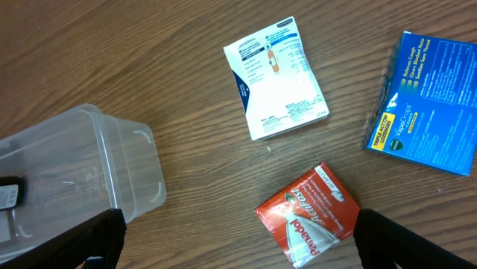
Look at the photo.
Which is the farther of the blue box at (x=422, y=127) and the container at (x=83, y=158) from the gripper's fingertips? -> the container
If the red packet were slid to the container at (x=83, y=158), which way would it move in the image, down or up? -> up
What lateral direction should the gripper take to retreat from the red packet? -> left
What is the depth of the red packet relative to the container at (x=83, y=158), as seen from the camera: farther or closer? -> closer
